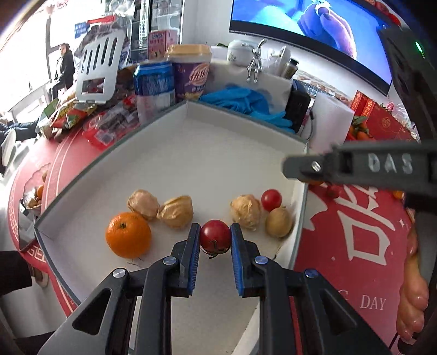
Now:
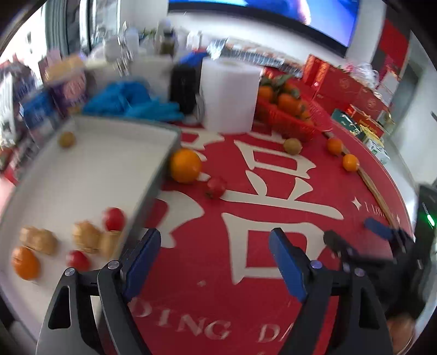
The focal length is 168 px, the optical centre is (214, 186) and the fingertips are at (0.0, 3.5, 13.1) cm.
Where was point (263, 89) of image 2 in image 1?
[351, 126]
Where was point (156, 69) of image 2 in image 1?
[281, 88]
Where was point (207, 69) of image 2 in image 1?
[320, 101]
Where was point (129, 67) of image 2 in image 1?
[258, 77]
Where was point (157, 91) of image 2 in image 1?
[276, 105]
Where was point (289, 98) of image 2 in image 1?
[365, 135]
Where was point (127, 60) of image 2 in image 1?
[258, 70]
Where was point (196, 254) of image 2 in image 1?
[328, 236]
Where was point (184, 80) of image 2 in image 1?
[300, 104]
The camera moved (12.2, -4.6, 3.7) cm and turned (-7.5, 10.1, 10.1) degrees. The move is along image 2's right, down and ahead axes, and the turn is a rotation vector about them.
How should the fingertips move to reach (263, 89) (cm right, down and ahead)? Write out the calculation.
Match in image 1: (351, 126)
Lens distortion: too large to triangulate
Depth ≈ 23.7 cm
Right of the camera ≈ 8.1 cm
Down from the camera ≈ -16.1 cm
Offset = (right, down, depth) - fingertips = (8.1, -16.1, 23.7) - (0.0, 3.5, 13.1) = (8.1, -19.6, 10.6) cm
Between the fingers? no
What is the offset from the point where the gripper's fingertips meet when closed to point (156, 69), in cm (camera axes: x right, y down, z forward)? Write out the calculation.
Match in image 1: (281, 88)
Lens distortion: too large to triangulate
Depth ≈ 18.7 cm
Right of the camera ≈ -8.3 cm
Down from the camera ≈ -16.7 cm
Offset = (right, down, depth) - fingertips = (-8.3, -16.7, 18.7) - (0.0, 3.5, 13.1) = (-8.3, -20.2, 5.6) cm
Between the fingers? no
